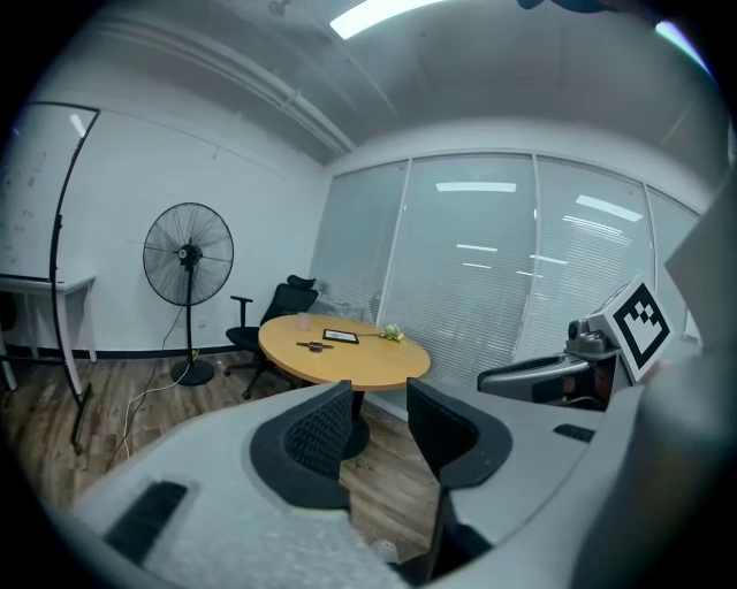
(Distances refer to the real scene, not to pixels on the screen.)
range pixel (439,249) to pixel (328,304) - 1.27 m
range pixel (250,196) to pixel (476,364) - 2.55 m
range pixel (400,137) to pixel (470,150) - 0.81 m
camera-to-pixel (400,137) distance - 1.47 m
